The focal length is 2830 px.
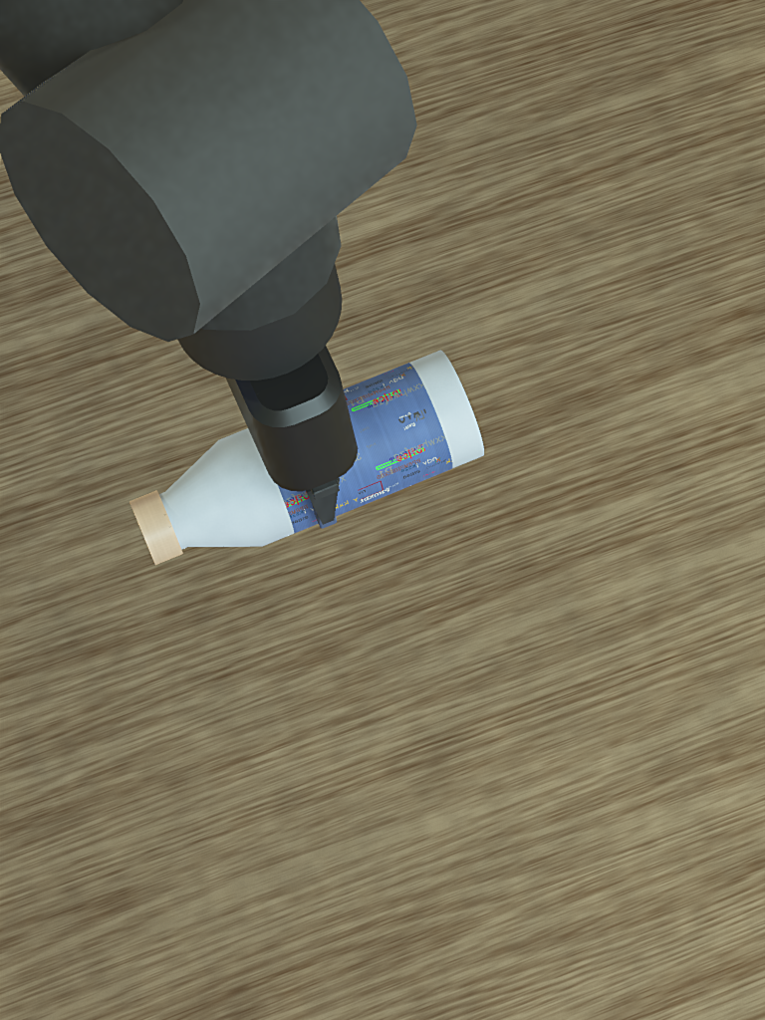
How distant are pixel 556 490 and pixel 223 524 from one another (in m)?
1.019

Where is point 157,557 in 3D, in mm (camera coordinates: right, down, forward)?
(-97, 21, 1227)

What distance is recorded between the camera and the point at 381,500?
2212 millimetres

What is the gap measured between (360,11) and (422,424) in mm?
260

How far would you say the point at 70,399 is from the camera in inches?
89.02

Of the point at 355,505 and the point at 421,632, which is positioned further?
the point at 421,632

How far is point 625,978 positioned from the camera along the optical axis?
199.8cm

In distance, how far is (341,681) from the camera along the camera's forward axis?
83.65 inches

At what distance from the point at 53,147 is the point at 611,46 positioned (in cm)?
153.4

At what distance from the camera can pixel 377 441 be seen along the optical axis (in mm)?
1219

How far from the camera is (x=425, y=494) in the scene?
2215 millimetres

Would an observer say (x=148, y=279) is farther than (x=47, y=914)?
No

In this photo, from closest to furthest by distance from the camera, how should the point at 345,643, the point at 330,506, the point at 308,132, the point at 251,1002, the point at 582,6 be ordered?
the point at 308,132 → the point at 330,506 → the point at 251,1002 → the point at 345,643 → the point at 582,6

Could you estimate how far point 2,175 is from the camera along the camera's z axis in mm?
2384

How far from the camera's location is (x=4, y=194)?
2373 mm

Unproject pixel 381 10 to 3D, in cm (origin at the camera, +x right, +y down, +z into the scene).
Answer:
(-0.1, -43.9, 248.8)

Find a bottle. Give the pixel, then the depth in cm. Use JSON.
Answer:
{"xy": [393, 454], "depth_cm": 122.2}
